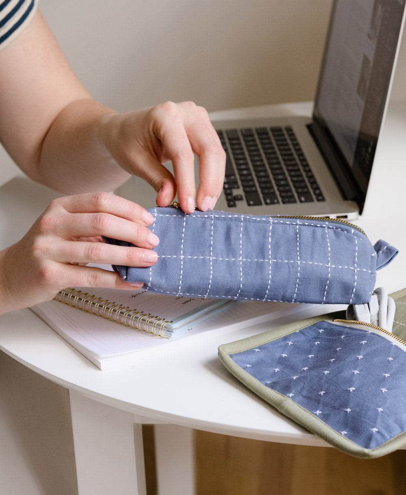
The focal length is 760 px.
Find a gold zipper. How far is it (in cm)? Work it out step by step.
Pixel: (303, 217)
Edges: (169, 205), (365, 233)
Apparent size = sqrt((365 - 169)^2 + (233 - 205)^2) = 198 px
Physical size ≈ 14.7 cm
Distance from the camera = focal length * physical size / apparent size = 760 * 14.7 / 198 = 56.4 cm
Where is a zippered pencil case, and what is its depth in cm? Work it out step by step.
Pixel: (259, 258)
Edges: (105, 238), (388, 262)
Apparent size = sqrt((388 - 105)^2 + (262 - 238)^2) = 284 px
Physical size ≈ 20.3 cm
Distance from the camera = focal length * physical size / apparent size = 760 * 20.3 / 284 = 54.3 cm
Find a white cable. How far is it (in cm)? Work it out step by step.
Pixel: (374, 310)
Edges: (345, 314), (395, 308)
Apparent size = sqrt((395 - 345)^2 + (314 - 308)^2) = 50 px
Physical size ≈ 3.6 cm
Distance from the camera = focal length * physical size / apparent size = 760 * 3.6 / 50 = 54.7 cm
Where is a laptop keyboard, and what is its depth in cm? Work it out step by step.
Pixel: (266, 167)
Edges: (218, 135), (323, 196)
Apparent size = sqrt((323 - 218)^2 + (196 - 135)^2) = 121 px
Physical size ≈ 12.7 cm
Distance from the camera = focal length * physical size / apparent size = 760 * 12.7 / 121 = 79.8 cm
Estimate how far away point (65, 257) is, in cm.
52.6
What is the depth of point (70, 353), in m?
0.549
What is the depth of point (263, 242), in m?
0.541
